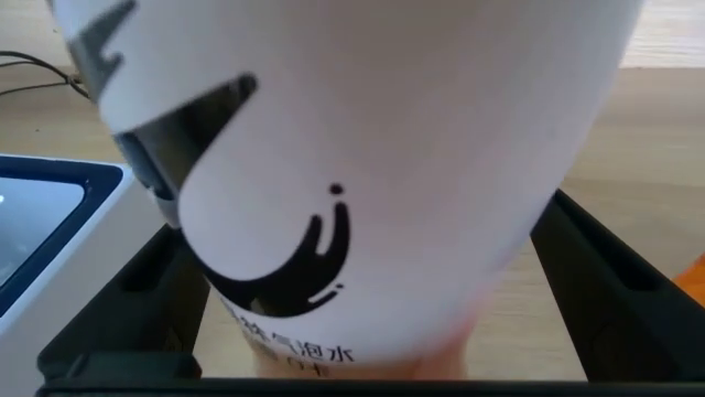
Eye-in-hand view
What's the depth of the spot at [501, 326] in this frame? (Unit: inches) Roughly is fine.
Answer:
Roughly 7 in from the viewpoint.
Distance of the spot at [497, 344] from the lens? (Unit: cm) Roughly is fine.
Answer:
The depth is 16 cm.
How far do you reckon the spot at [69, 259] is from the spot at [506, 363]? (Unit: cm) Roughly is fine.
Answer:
Best guess: 17 cm.
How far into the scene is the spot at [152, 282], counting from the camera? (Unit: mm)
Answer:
That's 78 mm.
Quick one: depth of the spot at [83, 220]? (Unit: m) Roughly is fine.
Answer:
Roughly 0.13 m from the viewpoint.
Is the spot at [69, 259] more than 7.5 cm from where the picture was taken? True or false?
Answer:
True.
